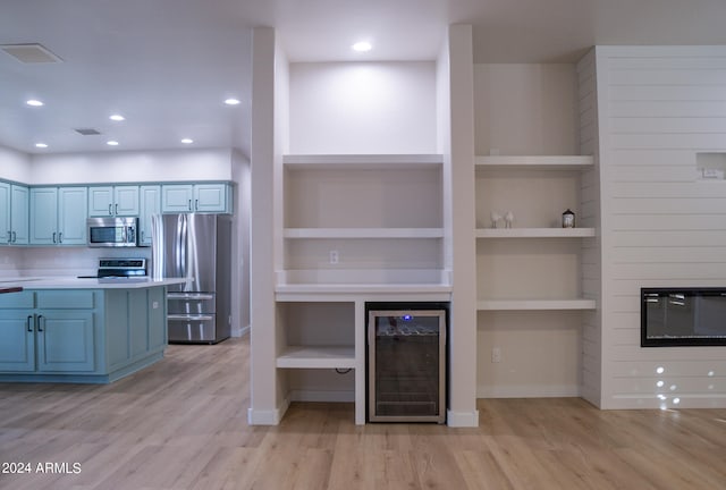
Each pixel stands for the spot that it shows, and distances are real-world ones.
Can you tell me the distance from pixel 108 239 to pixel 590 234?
600 cm

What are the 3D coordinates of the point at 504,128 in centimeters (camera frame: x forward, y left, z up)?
(354, -117, 96)

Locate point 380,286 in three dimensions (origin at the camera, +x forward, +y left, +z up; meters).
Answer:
(2.96, -0.12, -0.29)

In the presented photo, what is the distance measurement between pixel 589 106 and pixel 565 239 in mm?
1063

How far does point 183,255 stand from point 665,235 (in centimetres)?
539

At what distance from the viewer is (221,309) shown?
19.4 feet

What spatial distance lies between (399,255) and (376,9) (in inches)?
69.7

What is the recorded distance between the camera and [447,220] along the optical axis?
3.05m

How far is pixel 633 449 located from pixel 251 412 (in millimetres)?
2386

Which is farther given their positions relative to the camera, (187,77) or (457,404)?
(187,77)

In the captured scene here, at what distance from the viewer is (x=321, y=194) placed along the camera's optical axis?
11.5ft

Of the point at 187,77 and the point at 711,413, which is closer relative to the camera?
the point at 711,413

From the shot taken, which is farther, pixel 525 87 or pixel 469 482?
pixel 525 87

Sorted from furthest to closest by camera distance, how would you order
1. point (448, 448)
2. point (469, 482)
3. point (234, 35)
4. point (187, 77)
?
point (187, 77) > point (234, 35) > point (448, 448) > point (469, 482)

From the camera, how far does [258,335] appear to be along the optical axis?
293cm

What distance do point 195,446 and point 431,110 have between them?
2.97 metres

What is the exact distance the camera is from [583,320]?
136 inches

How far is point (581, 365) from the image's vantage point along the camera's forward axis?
11.4 ft

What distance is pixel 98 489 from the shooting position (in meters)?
2.09

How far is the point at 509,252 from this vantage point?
349cm

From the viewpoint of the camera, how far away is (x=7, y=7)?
2.64m

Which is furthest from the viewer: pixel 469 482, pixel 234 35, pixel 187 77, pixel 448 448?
pixel 187 77

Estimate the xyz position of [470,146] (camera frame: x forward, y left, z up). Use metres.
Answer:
(2.94, -0.74, 0.67)
